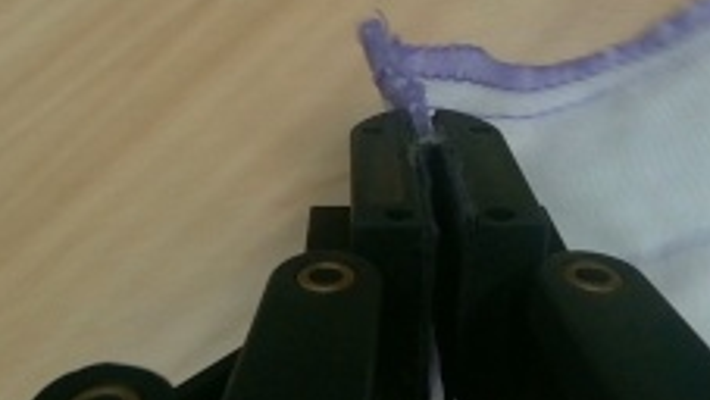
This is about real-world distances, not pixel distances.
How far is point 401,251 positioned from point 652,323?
28mm

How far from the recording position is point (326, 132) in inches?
5.82

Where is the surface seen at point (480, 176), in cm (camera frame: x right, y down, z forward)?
(1.6, -0.3, 8.7)

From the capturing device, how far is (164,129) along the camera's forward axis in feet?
0.514

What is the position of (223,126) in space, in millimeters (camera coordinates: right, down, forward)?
(-30, -17, 154)

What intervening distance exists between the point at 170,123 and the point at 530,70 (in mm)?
82

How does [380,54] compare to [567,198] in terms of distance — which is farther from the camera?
[380,54]

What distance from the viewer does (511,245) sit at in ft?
0.254

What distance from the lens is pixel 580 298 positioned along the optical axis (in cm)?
7.0

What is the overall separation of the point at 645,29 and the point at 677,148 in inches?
1.58

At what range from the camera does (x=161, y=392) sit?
0.202ft

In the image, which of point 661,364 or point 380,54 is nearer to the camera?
point 661,364

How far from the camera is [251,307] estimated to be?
0.136 m

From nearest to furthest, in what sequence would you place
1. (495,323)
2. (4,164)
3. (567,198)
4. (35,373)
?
(495,323)
(567,198)
(35,373)
(4,164)

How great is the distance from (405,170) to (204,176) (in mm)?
70

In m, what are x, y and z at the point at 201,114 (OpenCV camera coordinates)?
(-0.035, -0.020, 0.156)

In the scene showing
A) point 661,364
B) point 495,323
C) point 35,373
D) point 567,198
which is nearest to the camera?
point 661,364

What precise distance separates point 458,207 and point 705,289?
4.5 centimetres

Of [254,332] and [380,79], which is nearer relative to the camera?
[254,332]

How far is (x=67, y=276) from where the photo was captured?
14.7 centimetres

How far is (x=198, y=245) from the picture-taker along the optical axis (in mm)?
144

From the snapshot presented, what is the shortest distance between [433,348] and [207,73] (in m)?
0.098

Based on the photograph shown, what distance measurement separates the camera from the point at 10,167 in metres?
0.162
